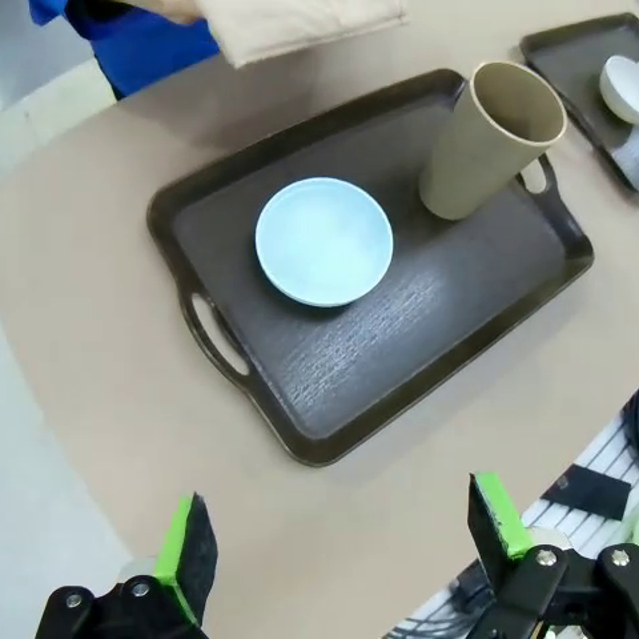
(1) Farther one, the pale blue bowl or the brown cup?
Solution: the pale blue bowl
(2) 0.3 meters: is the pale blue bowl wider than that?
Solution: no
